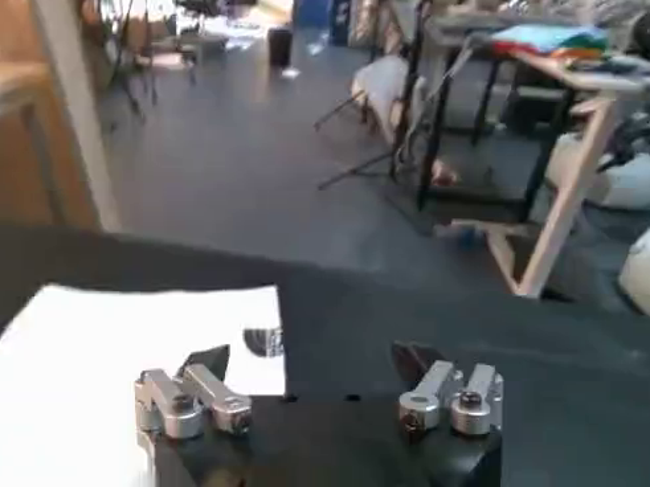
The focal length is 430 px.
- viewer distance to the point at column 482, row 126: 3.25 m
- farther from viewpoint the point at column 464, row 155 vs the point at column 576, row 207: The point at column 464, row 155
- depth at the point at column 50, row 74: 0.76 m
